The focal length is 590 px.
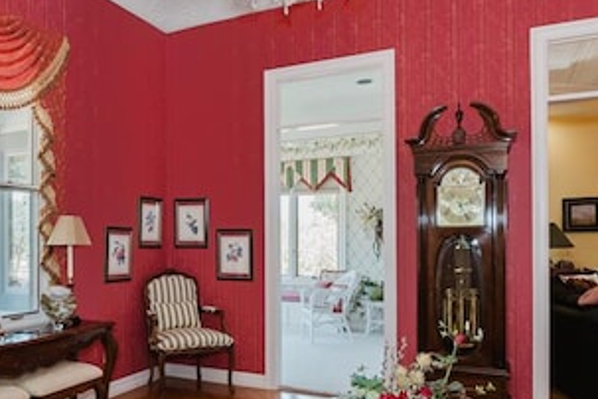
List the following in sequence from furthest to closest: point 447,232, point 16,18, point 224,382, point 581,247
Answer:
1. point 581,247
2. point 224,382
3. point 447,232
4. point 16,18

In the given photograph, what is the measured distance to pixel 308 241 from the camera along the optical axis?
10520 millimetres

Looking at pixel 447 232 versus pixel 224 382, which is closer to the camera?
pixel 447 232

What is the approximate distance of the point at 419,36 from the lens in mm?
5168

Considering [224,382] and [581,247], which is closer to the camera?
[224,382]

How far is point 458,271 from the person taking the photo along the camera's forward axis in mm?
4716

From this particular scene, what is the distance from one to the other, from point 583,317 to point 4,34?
5.09 meters

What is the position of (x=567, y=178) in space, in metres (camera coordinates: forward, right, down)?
(9.62, 3.89, -0.28)

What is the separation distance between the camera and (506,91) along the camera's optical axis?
4928 mm

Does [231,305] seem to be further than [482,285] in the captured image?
Yes

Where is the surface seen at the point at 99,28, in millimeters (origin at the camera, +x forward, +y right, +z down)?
(4996, -1762, -1498)

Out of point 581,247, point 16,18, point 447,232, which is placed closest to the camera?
point 16,18

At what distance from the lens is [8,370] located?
336 centimetres

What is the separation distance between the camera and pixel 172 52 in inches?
235

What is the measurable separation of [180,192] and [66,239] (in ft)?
5.91

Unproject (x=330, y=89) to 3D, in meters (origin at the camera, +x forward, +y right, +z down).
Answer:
(8.02, 0.36, -1.43)

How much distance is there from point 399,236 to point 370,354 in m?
2.65

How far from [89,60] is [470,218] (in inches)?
132

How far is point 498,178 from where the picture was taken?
463cm

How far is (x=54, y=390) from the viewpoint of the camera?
3551 millimetres

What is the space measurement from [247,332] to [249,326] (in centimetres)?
6

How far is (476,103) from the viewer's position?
479 centimetres

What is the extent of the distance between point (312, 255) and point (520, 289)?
19.2 ft
